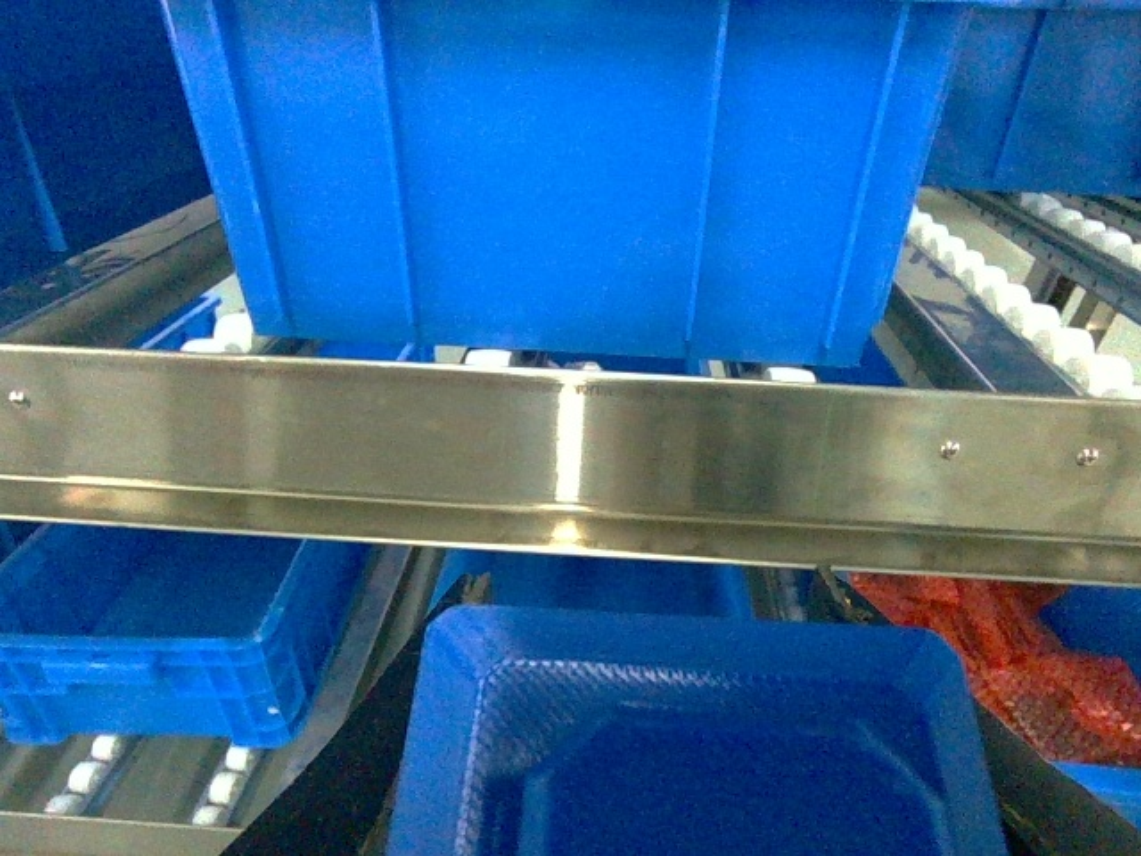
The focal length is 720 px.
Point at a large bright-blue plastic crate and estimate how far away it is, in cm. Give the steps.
Location: (573, 732)
Opposite edges: (409, 731), (976, 731)
Span in pixels = 976 - 409 = 567 px
Physical span ~ 4.9 cm
Distance = focal length * physical span / span in pixels = 720 * 4.9 / 567 = 6.2 cm
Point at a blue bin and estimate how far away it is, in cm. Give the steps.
Location: (674, 179)
Opposite edges: (213, 181), (917, 181)
Span in pixels = 917 - 213 = 704 px
Physical span ~ 30.2 cm
Distance = focal length * physical span / span in pixels = 720 * 30.2 / 704 = 30.9 cm
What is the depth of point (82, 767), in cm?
72.4
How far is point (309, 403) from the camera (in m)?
0.305
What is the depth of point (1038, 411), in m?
0.289
